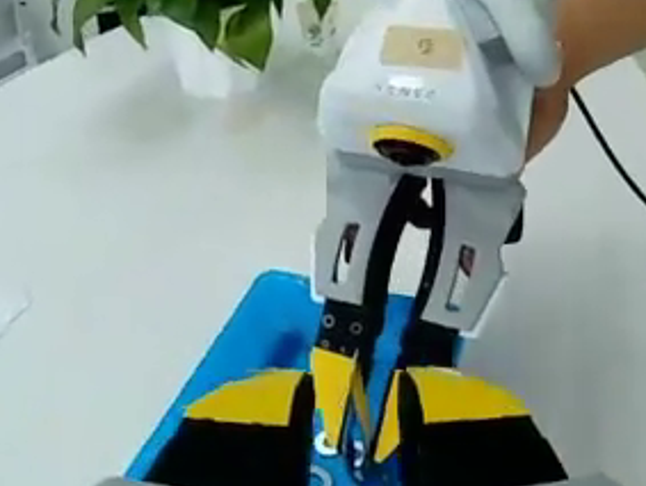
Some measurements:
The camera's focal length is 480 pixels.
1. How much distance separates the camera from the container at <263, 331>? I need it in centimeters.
~28.5 centimetres
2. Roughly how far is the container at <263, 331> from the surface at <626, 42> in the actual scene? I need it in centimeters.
~25.9 centimetres
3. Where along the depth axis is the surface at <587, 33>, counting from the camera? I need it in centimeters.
~19.7 centimetres
